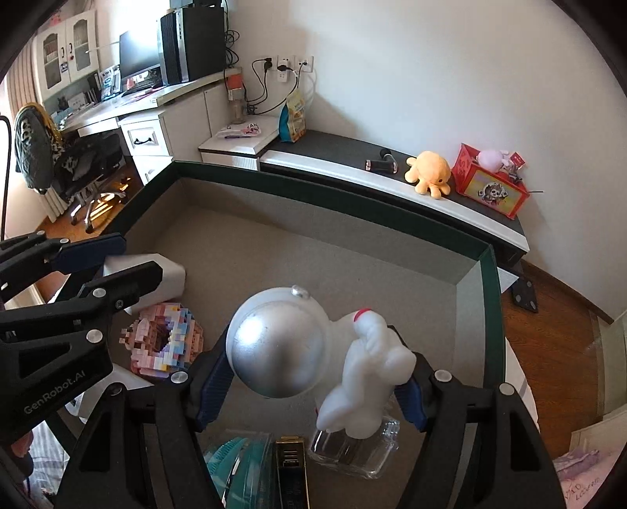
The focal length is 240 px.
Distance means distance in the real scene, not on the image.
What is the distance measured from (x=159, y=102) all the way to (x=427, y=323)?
0.964 metres

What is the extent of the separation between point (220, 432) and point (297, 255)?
142mm

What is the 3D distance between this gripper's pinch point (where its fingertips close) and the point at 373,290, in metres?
0.073

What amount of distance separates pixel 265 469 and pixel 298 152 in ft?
3.288

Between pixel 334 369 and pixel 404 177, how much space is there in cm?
92.2

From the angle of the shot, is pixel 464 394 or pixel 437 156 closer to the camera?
pixel 464 394

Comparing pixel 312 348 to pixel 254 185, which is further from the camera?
pixel 254 185

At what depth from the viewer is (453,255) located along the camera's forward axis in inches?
6.42

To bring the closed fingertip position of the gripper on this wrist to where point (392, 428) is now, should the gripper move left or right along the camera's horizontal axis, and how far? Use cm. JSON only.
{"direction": "right", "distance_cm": 4.5}

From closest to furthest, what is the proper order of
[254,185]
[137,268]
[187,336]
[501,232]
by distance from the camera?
1. [137,268]
2. [187,336]
3. [254,185]
4. [501,232]

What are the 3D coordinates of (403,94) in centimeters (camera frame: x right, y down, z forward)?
(40.1, -73.8, 77.4)

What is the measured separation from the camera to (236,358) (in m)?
0.082

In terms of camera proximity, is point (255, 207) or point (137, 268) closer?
point (137, 268)

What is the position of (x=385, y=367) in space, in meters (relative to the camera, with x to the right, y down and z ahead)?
(0.025, 0.033, 0.072)

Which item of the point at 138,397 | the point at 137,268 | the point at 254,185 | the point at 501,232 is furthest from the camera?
the point at 501,232

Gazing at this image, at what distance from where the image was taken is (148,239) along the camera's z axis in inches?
7.04

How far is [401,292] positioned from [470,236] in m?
0.070

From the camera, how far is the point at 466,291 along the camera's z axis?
6.40 inches

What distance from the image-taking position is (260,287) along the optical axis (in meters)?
0.175

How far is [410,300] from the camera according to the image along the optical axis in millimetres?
176

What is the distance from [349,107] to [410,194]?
0.514 m

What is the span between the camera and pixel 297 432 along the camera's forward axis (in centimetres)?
11.9

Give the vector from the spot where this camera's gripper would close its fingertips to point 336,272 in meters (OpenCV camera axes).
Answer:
(0.020, -0.033, 0.057)

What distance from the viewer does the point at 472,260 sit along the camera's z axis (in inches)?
6.23

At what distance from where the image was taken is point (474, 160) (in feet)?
2.495

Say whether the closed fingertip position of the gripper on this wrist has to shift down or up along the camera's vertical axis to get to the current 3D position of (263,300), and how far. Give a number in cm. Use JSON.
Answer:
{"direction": "up", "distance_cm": 2.5}

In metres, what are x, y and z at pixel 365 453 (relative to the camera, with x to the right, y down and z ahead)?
(0.030, 0.100, 0.100)
